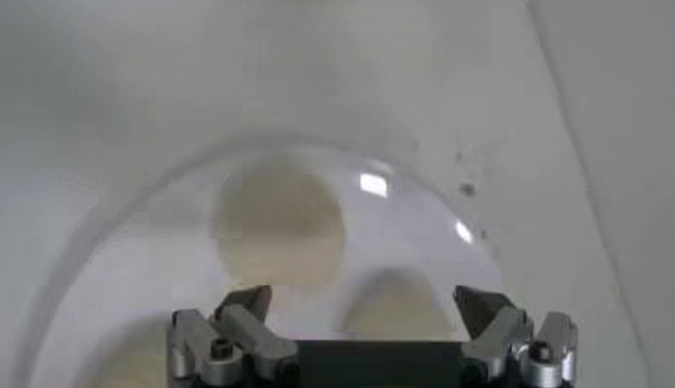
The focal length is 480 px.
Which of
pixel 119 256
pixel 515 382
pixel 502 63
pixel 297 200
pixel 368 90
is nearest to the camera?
pixel 515 382

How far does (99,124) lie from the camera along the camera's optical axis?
0.980ft

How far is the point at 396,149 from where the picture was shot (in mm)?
370

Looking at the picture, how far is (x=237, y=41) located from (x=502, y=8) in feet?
0.86

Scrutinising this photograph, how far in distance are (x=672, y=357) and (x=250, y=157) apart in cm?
39.1

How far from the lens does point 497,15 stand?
44.9 centimetres

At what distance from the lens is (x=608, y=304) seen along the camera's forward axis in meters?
0.41

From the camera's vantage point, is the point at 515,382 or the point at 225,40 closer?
the point at 515,382

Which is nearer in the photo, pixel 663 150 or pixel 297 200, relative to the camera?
pixel 297 200

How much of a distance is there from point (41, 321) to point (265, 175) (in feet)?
0.49

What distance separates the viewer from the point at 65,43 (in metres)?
0.30

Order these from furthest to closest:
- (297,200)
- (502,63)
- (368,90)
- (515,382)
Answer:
(502,63) > (368,90) > (297,200) > (515,382)

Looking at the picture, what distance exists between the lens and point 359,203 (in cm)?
34.6

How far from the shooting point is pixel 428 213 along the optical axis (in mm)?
362

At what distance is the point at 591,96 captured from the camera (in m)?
0.47

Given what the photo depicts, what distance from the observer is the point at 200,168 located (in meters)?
0.30

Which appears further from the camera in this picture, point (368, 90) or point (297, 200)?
point (368, 90)

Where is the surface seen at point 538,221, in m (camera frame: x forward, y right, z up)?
(0.408, 0.172, -0.023)

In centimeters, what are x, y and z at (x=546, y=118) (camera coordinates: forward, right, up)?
(44.0, 19.3, 7.0)

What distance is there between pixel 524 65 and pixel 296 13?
222mm

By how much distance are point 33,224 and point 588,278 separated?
418 mm

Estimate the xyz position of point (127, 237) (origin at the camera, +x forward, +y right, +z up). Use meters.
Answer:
(0.280, -0.122, -0.025)

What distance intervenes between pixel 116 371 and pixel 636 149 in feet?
1.47
